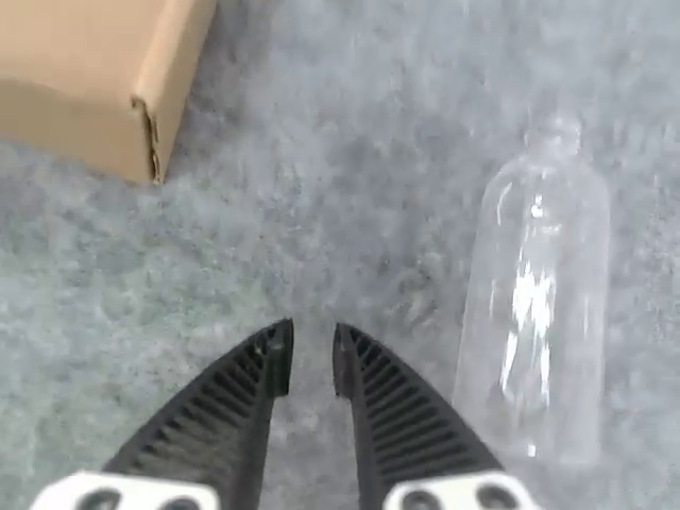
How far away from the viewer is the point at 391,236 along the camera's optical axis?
166 millimetres

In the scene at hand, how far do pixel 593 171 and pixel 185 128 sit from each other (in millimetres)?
160

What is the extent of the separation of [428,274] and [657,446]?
0.117m

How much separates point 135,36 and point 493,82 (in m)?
0.137

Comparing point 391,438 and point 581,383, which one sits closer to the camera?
point 391,438

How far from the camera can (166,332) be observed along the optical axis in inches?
5.49

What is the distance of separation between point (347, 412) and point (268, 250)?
0.057 metres

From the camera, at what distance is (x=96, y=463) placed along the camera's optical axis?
0.423 feet

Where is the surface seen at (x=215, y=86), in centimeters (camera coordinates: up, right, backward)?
(5.5, -4.3, -15.6)

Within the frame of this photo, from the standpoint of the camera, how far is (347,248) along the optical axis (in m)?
0.160

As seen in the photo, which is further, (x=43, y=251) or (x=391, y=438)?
(x=43, y=251)

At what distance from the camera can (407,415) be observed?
0.097 metres

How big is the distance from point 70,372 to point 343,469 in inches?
3.27

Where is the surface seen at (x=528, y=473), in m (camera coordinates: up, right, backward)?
(-0.077, 0.063, -0.170)

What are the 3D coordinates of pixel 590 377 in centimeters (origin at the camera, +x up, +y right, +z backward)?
(-4.6, 9.1, -18.2)

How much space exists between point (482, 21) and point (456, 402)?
14.8 cm

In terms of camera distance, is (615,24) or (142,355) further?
(615,24)

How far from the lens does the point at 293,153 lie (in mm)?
160

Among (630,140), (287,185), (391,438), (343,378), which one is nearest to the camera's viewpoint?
(391,438)

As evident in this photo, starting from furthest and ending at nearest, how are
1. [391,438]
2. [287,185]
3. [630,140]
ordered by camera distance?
[630,140] → [287,185] → [391,438]

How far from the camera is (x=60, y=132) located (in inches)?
4.72

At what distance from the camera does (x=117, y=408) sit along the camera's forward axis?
0.133 meters

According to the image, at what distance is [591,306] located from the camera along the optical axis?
0.615 feet
